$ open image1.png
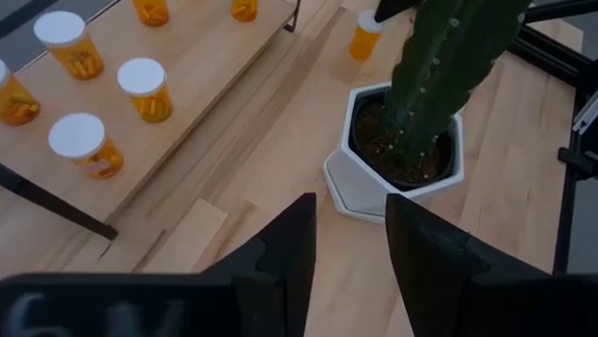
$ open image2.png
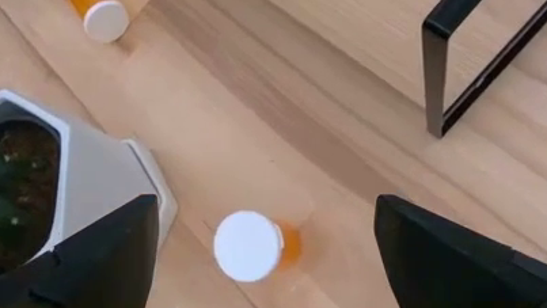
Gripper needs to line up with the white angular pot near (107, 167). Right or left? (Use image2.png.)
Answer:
left
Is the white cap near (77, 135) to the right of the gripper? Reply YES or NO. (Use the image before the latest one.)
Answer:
NO
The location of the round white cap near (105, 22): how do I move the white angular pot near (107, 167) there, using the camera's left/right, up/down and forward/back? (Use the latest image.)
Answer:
left by 3.9 centimeters; up by 13.7 centimeters; forward by 13.1 centimeters
